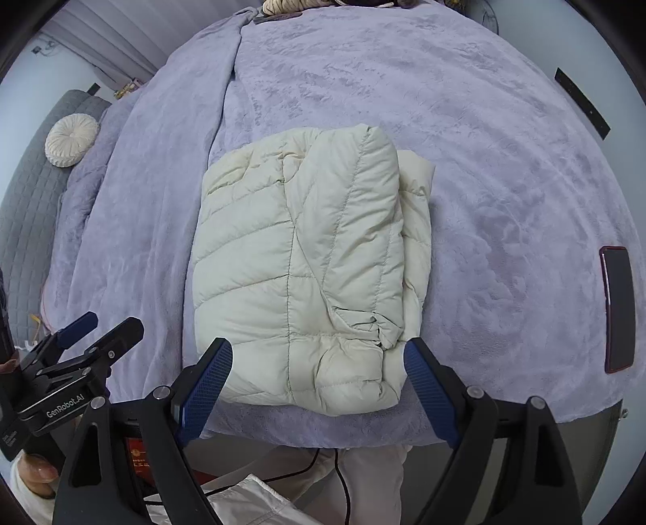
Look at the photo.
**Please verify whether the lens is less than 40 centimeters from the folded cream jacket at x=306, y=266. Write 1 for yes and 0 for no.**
1

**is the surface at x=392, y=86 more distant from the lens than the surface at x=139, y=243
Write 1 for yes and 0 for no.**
0

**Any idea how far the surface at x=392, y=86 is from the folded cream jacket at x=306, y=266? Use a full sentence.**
The direct distance between the surface at x=392, y=86 and the folded cream jacket at x=306, y=266 works out to 33.6 centimeters.

